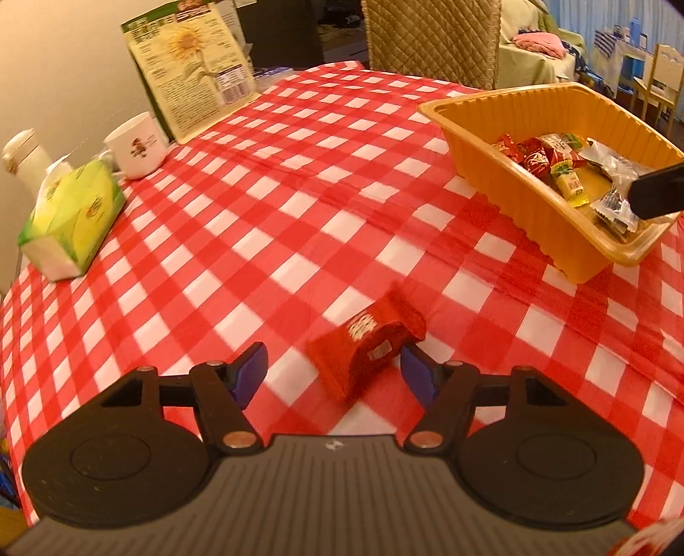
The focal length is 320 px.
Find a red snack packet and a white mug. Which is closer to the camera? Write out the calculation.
Red snack packet: pixel (367, 339), depth ≈ 15.4 cm
White mug: pixel (137, 145), depth ≈ 37.2 cm
Compare the depths: 15.4 < 37.2
Closer to the camera: red snack packet
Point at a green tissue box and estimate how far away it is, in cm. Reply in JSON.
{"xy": [72, 223], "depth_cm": 26.8}
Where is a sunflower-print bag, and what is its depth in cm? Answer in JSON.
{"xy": [192, 81], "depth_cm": 43.9}
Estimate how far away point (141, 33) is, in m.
0.349
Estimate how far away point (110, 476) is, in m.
0.040
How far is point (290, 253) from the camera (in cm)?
24.6
